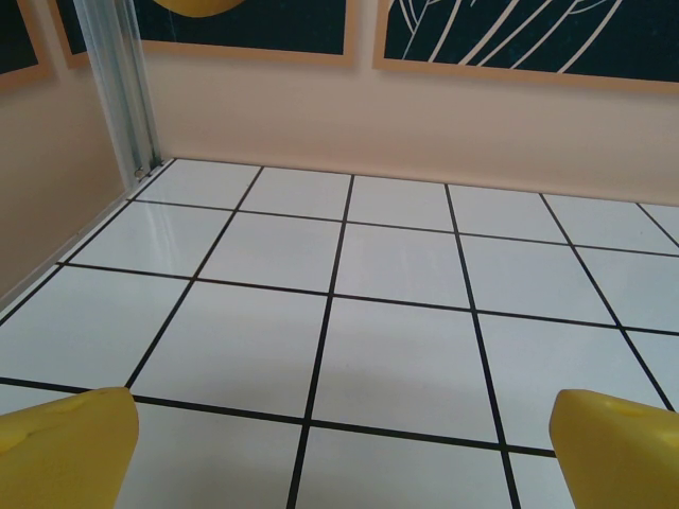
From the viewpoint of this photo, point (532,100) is 42.8 centimetres away.
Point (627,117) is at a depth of 42.6 centimetres.
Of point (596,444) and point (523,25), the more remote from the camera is point (523,25).
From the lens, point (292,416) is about 21.7 centimetres away.
